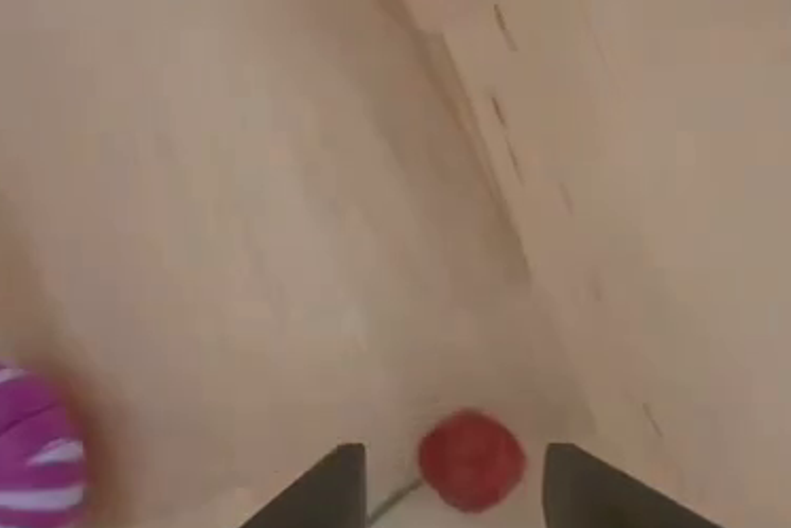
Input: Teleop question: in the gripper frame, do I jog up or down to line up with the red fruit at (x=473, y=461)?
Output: down
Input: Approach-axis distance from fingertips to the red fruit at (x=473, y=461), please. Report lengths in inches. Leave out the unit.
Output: 2.1
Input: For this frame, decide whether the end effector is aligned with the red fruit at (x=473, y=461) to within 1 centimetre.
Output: nope
